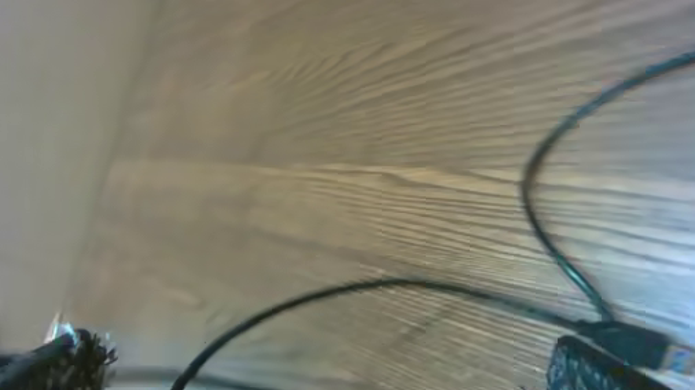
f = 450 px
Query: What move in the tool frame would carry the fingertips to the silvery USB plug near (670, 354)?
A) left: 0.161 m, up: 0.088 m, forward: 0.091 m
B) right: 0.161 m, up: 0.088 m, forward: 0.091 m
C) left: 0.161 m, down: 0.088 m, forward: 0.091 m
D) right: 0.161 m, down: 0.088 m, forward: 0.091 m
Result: D)
